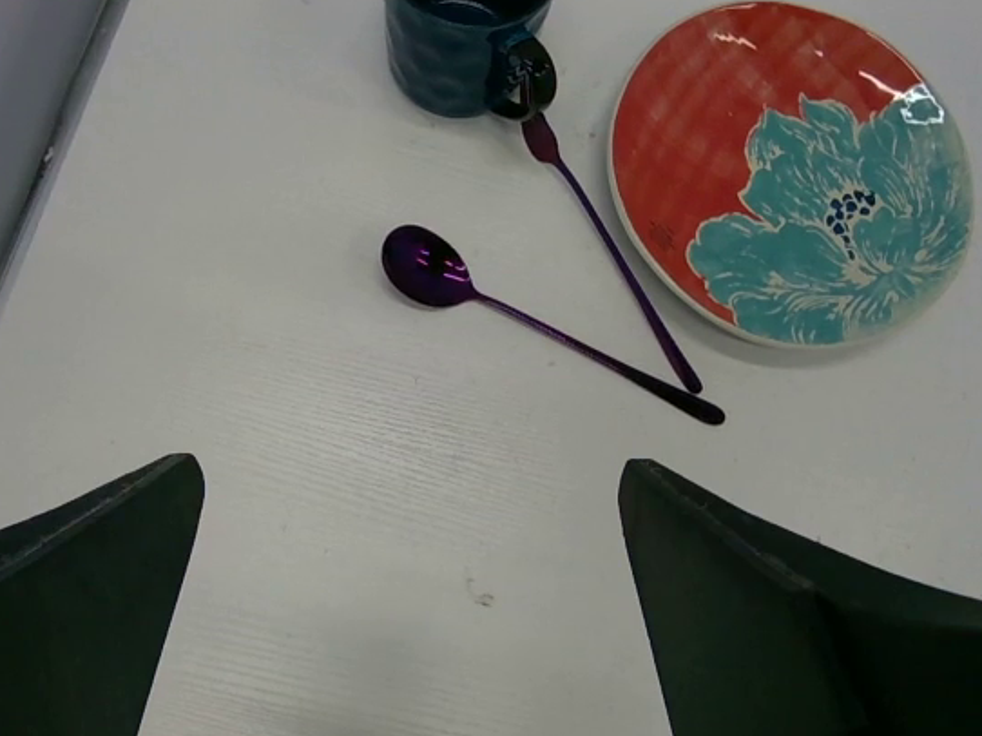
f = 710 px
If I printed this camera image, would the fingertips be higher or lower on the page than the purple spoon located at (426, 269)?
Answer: In the camera image, the fingertips appear lower than the purple spoon located at (426, 269).
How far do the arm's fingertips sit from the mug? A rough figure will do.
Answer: Around 14 in, I'd say.
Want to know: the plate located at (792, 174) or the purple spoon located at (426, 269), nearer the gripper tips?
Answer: My pick is the purple spoon.
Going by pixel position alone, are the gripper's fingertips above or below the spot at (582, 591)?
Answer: In the picture, the gripper's fingertips are above the spot at (582, 591).
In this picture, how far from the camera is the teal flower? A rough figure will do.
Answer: The teal flower sits about 16 in away.
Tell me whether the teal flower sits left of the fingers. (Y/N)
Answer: N
